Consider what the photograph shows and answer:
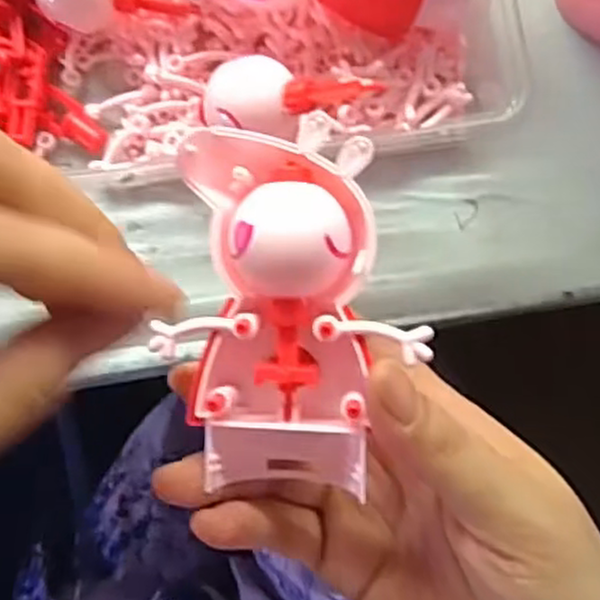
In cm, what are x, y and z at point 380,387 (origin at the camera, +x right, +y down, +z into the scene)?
(2.0, 2.1, 18.7)

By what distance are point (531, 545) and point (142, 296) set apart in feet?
0.39

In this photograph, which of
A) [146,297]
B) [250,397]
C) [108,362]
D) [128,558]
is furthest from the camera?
[128,558]

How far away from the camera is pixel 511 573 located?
0.20m

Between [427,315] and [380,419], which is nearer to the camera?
[380,419]

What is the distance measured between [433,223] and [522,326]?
2.213ft

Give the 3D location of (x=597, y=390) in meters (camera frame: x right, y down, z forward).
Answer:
(0.338, 0.099, 0.860)

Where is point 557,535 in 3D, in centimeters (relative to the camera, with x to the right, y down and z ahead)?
(6.7, 6.1, 20.3)

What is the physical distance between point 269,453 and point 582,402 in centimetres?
73.4

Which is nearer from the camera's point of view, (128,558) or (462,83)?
(462,83)

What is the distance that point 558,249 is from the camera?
26.8 centimetres

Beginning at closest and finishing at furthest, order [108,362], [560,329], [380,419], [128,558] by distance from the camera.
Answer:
[380,419], [108,362], [128,558], [560,329]

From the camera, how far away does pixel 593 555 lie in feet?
0.69

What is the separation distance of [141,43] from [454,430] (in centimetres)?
18.6

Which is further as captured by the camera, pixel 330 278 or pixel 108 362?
pixel 108 362

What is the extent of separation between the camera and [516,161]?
27.4 cm

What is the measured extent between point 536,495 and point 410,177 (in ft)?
0.40

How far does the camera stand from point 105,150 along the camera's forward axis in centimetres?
27.6

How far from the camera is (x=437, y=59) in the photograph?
0.873ft

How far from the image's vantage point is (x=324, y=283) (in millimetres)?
204

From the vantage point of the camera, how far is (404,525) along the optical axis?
0.23 metres

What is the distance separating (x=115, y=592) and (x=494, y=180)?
352 millimetres

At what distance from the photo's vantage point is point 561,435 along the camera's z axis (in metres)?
0.90
